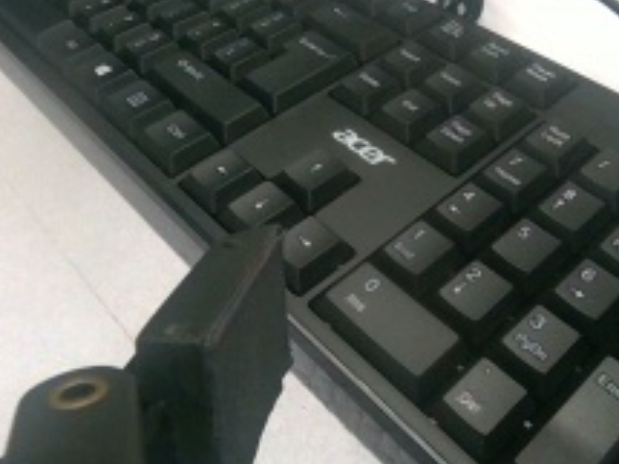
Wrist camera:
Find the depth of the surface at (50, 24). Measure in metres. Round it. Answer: Looks like 0.25 metres.
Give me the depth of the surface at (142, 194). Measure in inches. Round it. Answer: I'd say 8 inches.
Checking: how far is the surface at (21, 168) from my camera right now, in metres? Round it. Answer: Roughly 0.23 metres from the viewpoint.
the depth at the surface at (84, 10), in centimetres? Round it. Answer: Looks like 26 centimetres.
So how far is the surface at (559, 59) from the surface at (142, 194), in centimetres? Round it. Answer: Around 16 centimetres, point to point.
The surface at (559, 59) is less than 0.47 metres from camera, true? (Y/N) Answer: Y
